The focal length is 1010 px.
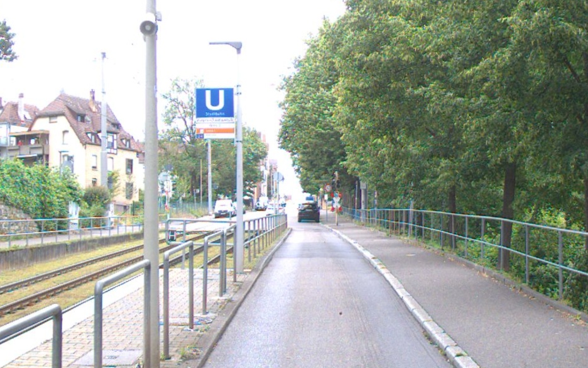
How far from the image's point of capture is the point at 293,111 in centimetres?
7530

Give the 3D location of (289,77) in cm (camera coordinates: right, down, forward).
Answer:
(-28, -790, 7922)

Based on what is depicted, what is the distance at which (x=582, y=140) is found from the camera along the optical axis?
45.3 ft

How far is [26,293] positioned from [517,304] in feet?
53.2

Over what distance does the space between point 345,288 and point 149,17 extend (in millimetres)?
8584

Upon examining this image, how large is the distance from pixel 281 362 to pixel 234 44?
1045 cm

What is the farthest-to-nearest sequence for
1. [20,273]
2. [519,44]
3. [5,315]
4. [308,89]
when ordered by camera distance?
[308,89]
[20,273]
[5,315]
[519,44]

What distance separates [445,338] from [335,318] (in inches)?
93.4

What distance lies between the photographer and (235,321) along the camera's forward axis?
12.4 metres

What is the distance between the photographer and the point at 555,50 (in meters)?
12.7

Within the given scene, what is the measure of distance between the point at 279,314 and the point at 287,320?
1.85ft

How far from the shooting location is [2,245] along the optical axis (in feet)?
121

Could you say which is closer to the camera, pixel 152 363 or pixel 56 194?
pixel 152 363

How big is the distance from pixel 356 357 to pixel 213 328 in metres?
2.04

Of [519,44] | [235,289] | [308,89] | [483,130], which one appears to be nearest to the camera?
[519,44]

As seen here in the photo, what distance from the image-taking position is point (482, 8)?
47.4 ft

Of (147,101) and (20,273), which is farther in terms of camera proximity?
(20,273)

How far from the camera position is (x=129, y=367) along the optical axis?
28.7 feet

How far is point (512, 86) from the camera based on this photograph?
539 inches

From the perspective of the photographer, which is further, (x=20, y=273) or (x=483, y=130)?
(x=20, y=273)

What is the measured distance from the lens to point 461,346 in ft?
33.3

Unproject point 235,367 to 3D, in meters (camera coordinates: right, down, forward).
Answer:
(-0.53, 1.59, 9.29)

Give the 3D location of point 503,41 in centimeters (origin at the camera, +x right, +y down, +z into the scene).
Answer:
(299, -194, 1438)
